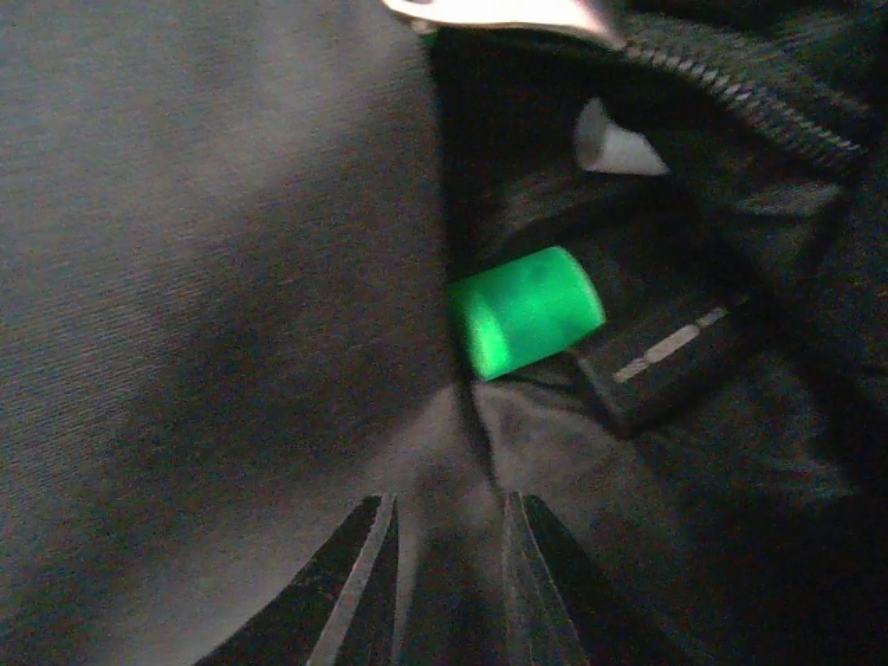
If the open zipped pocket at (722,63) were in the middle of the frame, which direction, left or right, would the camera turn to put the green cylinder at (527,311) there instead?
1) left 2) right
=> 1)
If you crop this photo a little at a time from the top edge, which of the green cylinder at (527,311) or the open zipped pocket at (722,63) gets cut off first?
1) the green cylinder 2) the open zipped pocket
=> 2)
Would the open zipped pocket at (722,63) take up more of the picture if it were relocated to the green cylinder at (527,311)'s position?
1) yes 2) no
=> 2)
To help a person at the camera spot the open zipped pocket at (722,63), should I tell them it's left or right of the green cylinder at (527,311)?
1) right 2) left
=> 1)
